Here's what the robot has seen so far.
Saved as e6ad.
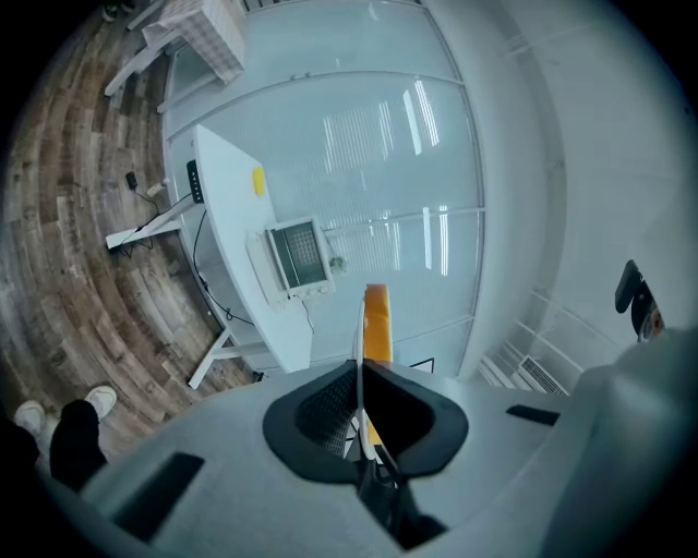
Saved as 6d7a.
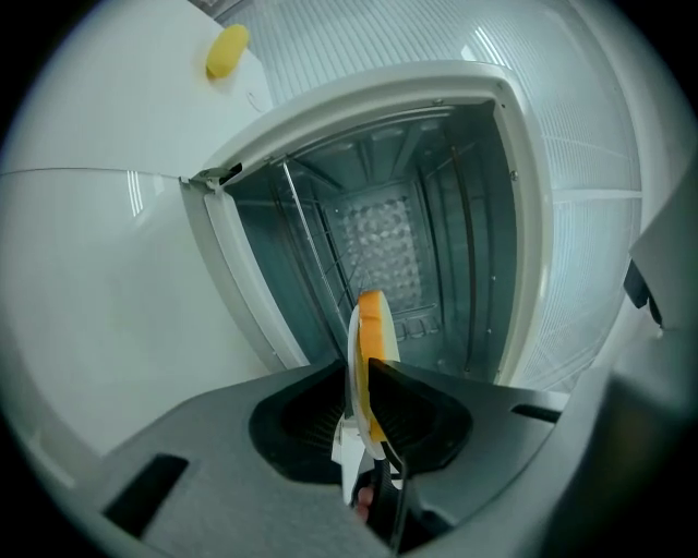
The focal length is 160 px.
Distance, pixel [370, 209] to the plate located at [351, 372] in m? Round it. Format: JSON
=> {"answer_m": 0.30}
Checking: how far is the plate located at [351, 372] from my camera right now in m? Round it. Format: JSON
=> {"answer_m": 0.10}
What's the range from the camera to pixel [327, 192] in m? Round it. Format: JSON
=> {"answer_m": 0.24}
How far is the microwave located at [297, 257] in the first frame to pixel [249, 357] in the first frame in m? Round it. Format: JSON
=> {"answer_m": 1.21}
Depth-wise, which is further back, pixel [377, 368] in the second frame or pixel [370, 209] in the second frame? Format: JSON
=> {"answer": "pixel [370, 209] in the second frame"}
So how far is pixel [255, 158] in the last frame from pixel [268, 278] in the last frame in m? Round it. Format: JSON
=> {"answer_m": 0.11}
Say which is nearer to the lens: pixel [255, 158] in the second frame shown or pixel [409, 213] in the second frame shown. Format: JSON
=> {"answer": "pixel [255, 158] in the second frame shown"}
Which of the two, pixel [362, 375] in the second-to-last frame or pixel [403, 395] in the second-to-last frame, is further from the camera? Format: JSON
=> {"answer": "pixel [362, 375] in the second-to-last frame"}
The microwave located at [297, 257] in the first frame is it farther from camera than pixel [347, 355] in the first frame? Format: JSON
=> {"answer": false}
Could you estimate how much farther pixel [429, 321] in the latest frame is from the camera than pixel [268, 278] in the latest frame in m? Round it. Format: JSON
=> {"answer_m": 0.19}
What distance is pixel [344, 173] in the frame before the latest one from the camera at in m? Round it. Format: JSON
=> {"answer_m": 0.93}
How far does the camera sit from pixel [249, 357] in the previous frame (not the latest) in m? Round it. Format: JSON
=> {"answer_m": 1.33}
